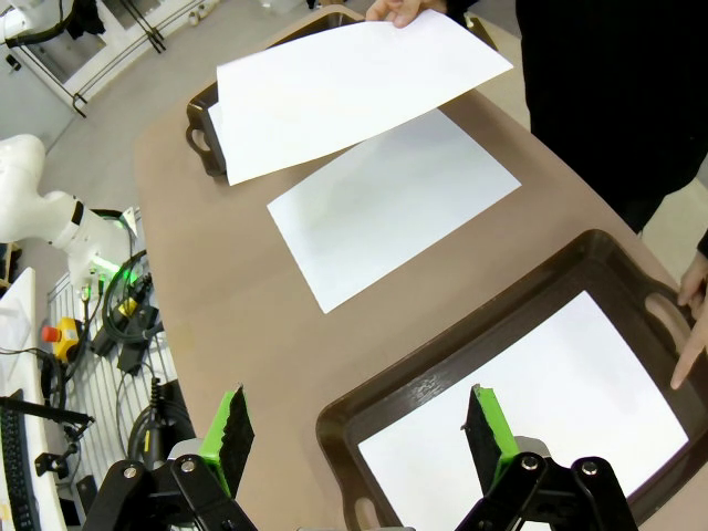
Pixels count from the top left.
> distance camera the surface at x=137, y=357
711 mm
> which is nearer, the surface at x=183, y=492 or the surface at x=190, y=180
the surface at x=183, y=492
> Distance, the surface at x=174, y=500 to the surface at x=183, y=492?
7 mm
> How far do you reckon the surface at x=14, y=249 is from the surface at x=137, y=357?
3304 mm
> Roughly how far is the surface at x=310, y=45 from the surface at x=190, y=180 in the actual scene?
363 mm
